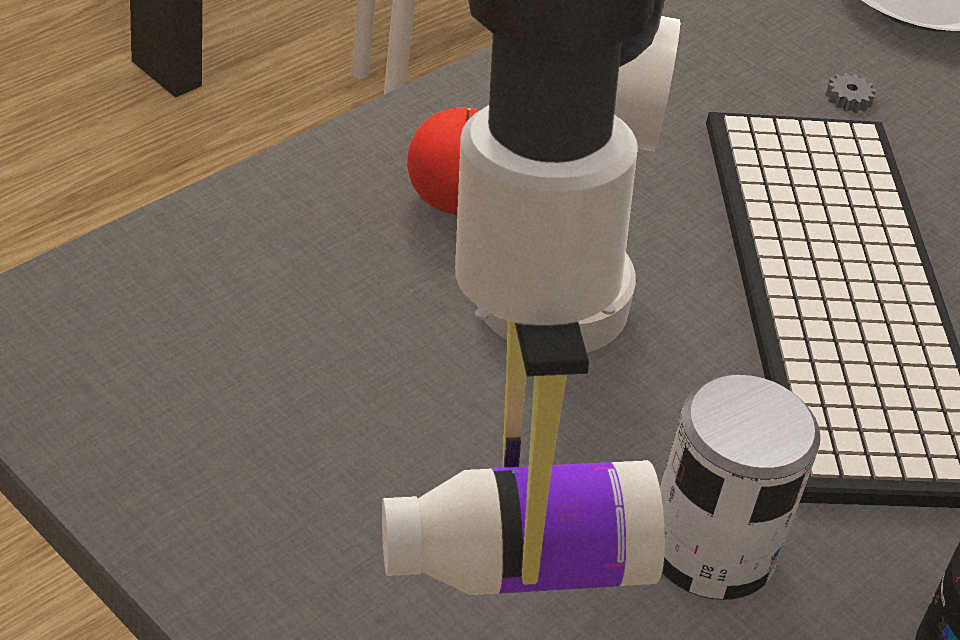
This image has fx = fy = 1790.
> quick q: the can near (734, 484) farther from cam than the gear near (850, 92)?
No
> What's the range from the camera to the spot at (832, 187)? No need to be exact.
Approximately 124 cm
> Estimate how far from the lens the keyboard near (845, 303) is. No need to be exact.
Approximately 116 cm
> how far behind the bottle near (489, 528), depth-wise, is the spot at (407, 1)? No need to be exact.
Approximately 159 cm
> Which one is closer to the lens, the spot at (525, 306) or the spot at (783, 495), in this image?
The spot at (525, 306)
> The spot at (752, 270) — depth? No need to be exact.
Approximately 117 cm
